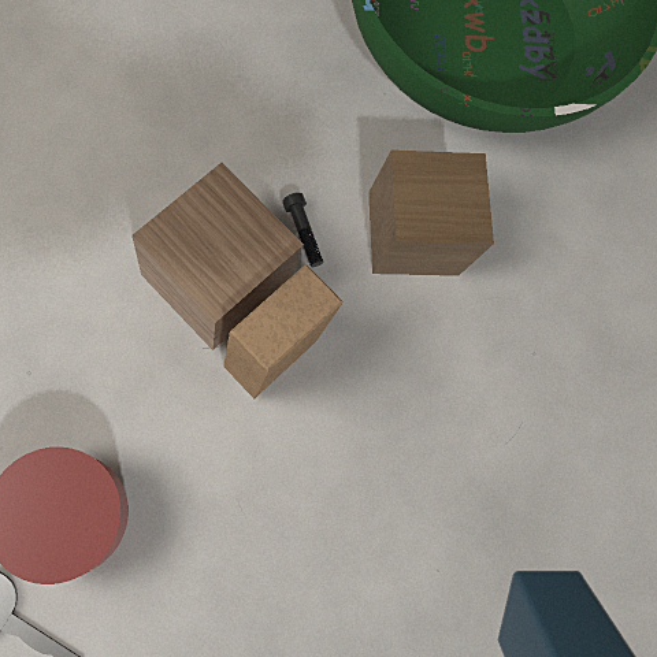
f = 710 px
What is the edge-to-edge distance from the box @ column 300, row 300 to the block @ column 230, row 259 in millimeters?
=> 8 millimeters.
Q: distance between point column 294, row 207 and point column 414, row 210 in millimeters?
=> 52 millimeters.
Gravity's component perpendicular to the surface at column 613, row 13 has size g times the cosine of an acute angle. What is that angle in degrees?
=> 58°.
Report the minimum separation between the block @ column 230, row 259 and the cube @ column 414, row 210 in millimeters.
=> 35 millimeters.
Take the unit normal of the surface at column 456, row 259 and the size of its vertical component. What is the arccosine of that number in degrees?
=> 90°.
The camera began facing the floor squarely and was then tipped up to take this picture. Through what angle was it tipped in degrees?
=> 18°.
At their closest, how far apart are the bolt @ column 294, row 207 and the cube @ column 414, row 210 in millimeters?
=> 21 millimeters.
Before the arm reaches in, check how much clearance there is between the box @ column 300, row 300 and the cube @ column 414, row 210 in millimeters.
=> 38 millimeters.
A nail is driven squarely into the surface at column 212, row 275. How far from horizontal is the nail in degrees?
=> 90°.
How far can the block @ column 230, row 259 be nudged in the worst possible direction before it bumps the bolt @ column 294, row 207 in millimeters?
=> 10 millimeters.
